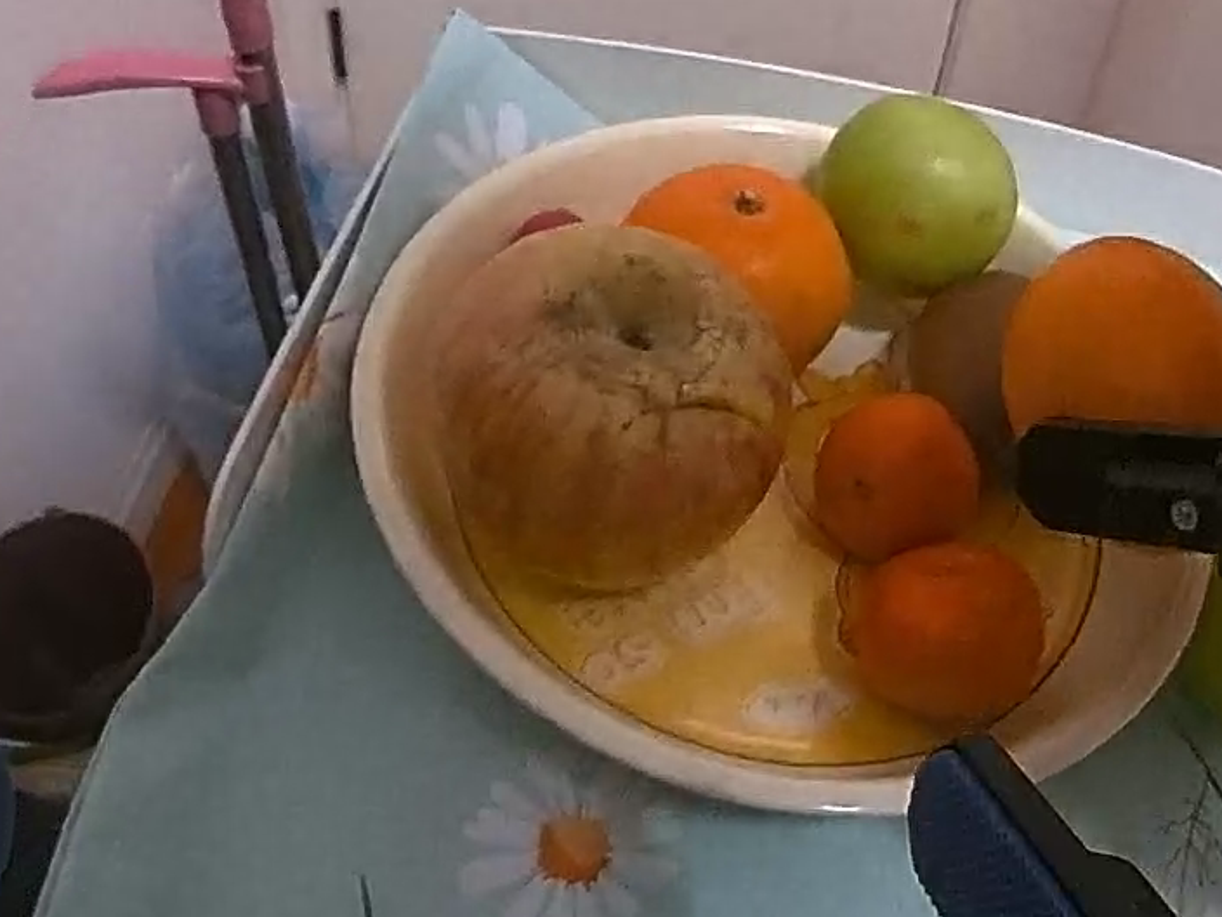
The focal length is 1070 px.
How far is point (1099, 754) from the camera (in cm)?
19.8
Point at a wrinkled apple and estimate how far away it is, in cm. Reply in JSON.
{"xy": [613, 376], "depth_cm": 18.0}
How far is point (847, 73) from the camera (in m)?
1.169
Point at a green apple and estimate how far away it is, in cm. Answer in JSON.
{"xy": [912, 179], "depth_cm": 23.4}
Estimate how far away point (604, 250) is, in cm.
20.0
